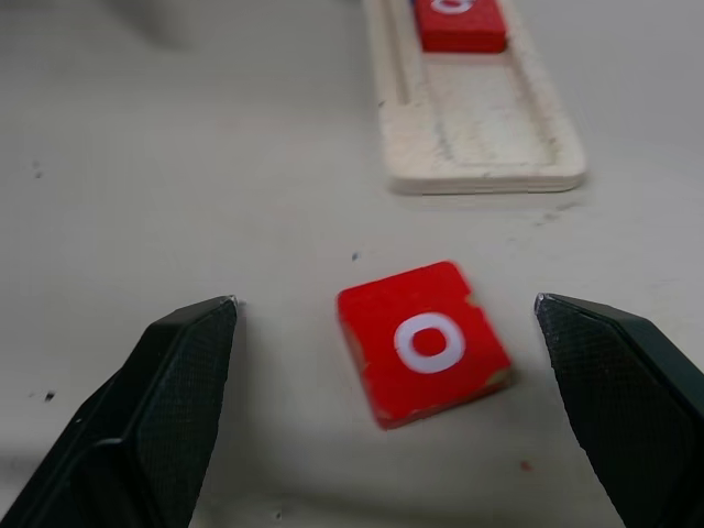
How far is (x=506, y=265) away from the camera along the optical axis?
0.111 meters

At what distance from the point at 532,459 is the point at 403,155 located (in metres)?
0.081

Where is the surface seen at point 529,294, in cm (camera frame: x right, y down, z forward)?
(4.5, 0.8, 10.7)

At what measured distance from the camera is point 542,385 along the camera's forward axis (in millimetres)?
96

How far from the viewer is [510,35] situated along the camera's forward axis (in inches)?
6.17

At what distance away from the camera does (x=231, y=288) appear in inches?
4.14

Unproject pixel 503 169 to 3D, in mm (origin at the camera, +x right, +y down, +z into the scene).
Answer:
(43, -26, 120)

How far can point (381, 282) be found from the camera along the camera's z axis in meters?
0.101

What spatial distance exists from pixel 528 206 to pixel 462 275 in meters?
0.035

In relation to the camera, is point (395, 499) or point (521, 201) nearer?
point (395, 499)

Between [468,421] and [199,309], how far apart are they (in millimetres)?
61

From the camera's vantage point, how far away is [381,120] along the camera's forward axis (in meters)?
0.132

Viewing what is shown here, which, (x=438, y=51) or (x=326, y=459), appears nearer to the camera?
(x=326, y=459)

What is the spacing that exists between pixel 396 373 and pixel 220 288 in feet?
0.153

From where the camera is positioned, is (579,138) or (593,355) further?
(579,138)

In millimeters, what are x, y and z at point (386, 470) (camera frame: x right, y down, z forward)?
(8, 42, 87)

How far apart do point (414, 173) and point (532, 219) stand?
3.5 cm

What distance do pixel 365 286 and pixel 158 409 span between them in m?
0.051

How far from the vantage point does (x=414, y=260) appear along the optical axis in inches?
4.36

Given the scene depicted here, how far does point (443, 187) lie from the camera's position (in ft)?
0.397

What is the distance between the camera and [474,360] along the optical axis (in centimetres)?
9.2
